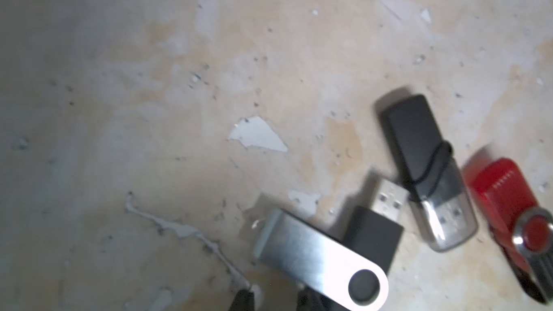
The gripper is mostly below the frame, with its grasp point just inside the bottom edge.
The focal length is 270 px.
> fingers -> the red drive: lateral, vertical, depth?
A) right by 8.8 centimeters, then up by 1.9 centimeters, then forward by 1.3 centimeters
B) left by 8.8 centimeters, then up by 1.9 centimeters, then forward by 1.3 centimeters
A
